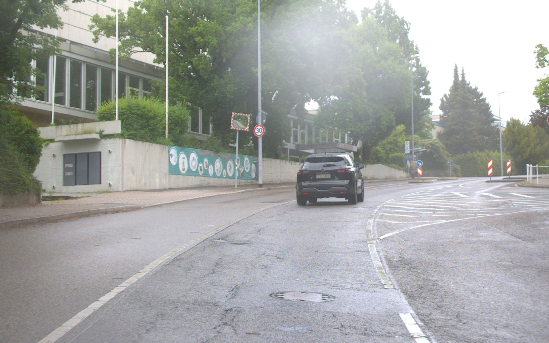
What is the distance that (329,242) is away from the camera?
58.1 ft

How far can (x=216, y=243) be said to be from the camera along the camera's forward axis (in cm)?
1764

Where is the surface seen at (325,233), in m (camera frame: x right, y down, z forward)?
(1.06, 1.31, 19.54)

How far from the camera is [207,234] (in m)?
19.5

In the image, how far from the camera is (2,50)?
29852mm

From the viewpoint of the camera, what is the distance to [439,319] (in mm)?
9729

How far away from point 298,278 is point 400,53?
225ft

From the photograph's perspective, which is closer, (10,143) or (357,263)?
(357,263)

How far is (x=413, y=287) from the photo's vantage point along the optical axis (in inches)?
474

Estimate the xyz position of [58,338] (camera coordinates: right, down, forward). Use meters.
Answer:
(-1.78, 1.41, 8.18)

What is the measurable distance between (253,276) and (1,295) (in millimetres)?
3416

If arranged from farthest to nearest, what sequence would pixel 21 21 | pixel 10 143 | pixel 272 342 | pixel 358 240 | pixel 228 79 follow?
pixel 228 79, pixel 21 21, pixel 10 143, pixel 358 240, pixel 272 342

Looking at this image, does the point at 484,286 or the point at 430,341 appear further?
the point at 484,286

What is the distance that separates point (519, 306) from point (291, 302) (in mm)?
2475

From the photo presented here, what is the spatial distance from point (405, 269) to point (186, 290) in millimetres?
3689

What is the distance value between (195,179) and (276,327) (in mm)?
41843

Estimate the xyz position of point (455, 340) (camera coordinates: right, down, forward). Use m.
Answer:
(1.62, 1.52, 8.68)

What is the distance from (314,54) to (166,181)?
12.8 metres

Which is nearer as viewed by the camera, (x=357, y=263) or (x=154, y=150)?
(x=357, y=263)

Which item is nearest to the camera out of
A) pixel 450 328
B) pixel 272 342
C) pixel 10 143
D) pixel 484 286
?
pixel 272 342

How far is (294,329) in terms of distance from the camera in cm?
896

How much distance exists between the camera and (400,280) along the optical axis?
1269 cm

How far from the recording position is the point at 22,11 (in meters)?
29.4
